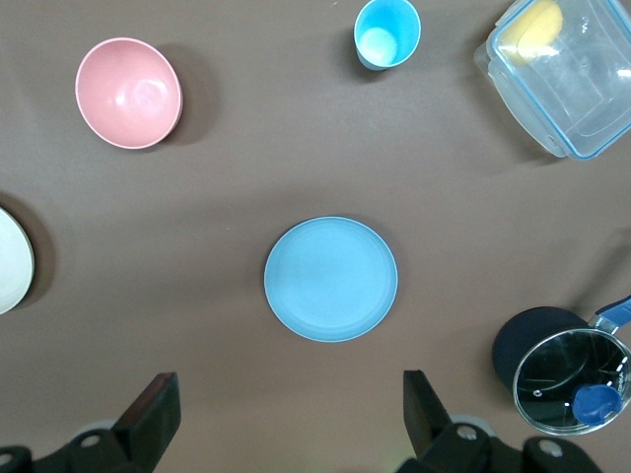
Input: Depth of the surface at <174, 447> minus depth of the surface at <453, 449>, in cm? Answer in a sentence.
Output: The distance from the camera to the surface at <174, 447> minus the distance to the surface at <453, 449> comes out to 57.7 cm.
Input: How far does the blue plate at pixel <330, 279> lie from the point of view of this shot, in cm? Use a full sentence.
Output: Along the camera's viewing axis, the blue plate at pixel <330, 279> is 59.5 cm out.
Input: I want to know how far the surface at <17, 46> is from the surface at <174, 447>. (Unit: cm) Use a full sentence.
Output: The surface at <174, 447> lies at a distance from the surface at <17, 46> of about 67.7 cm.
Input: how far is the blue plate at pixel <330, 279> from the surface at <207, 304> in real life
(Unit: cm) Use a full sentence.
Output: Measured in 3D, the distance from the surface at <207, 304> to the blue plate at pixel <330, 279> is 20.2 cm.
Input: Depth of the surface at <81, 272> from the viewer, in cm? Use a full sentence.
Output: From where the picture was taken, the surface at <81, 272> is about 60.4 cm away.
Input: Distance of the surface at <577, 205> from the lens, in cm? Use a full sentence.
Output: In this image, the depth of the surface at <577, 205> is roughly 55.8 cm.
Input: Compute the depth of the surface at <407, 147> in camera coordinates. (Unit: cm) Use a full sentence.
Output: Along the camera's viewing axis, the surface at <407, 147> is 54.7 cm out.
